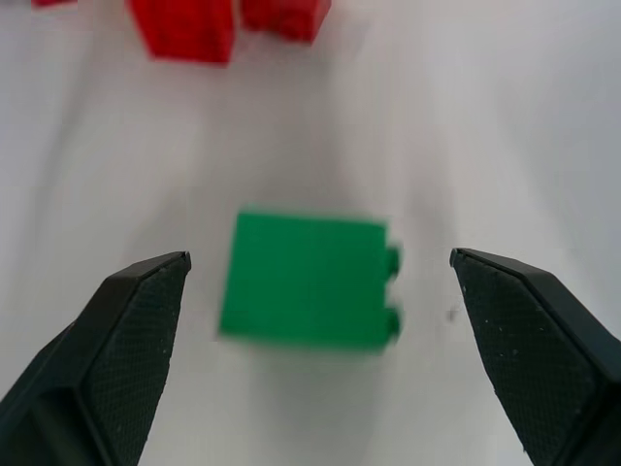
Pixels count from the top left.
Along the viewing direction, how far away is the point at (272, 388)? Answer in cm. Roughly is fine. Just the number.
11
Along the viewing direction, how far away is the point at (440, 204)? Answer in cm. Roughly is fine. Just the number.
14
Along the viewing direction, how far away is the point at (172, 213)? Answer in cm. Roughly is fine. Just the number.
14
Along the viewing direction, how far away is the point at (147, 368)? Answer in cm. Roughly is fine. Just the number.
8
Along the viewing direction, how far away is the point at (381, 436)? Answer in cm. Roughly is fine. Just the number.
11
